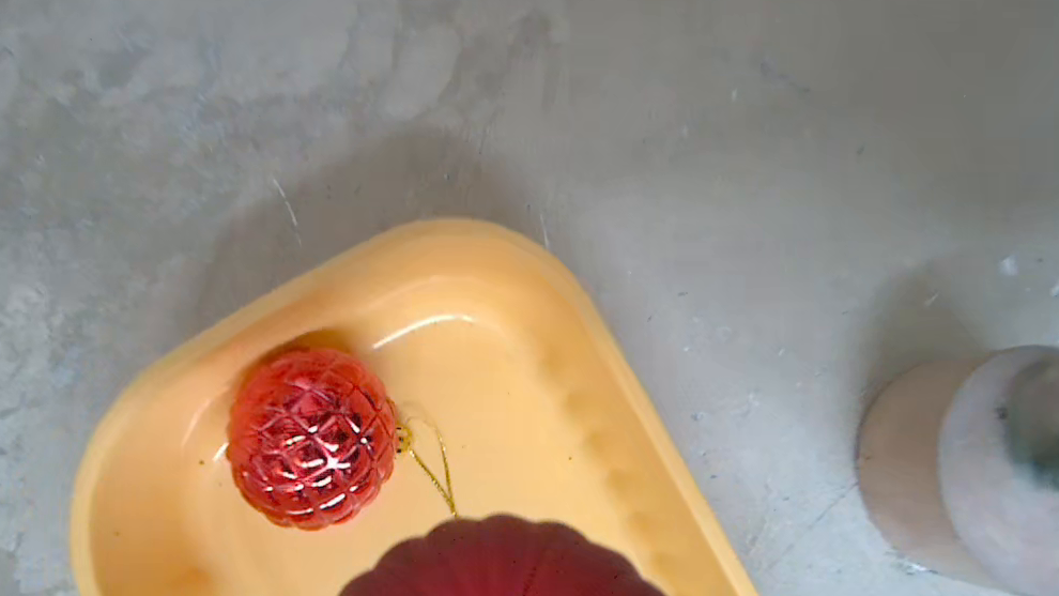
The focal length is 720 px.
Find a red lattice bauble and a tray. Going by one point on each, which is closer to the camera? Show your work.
Red lattice bauble: pixel (309, 422), depth ≈ 22.3 cm
Tray: pixel (480, 332), depth ≈ 27.7 cm
Compare the depths: 22.3 < 27.7
Answer: red lattice bauble
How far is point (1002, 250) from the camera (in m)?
0.30
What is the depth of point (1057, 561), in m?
0.23
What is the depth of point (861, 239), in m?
0.29
